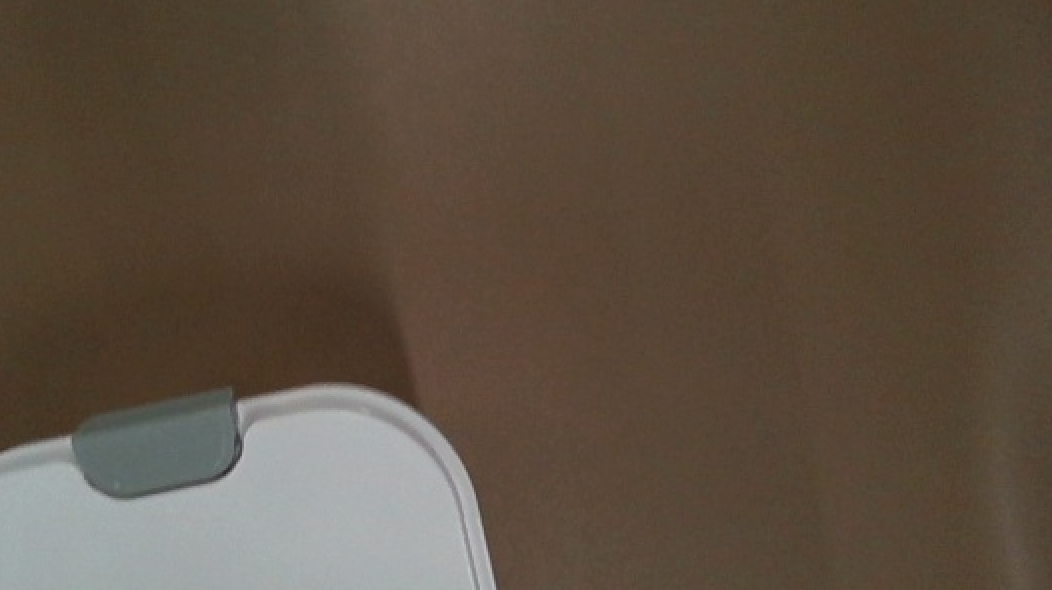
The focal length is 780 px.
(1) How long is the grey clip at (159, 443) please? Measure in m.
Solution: 0.065 meters
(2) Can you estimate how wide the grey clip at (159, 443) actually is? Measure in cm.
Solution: 3.5 centimeters
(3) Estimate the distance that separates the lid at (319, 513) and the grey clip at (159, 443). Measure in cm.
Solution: 6.8 centimeters
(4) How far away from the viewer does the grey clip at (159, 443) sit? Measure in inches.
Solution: 11.8 inches
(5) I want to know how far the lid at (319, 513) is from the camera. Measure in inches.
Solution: 12.1 inches
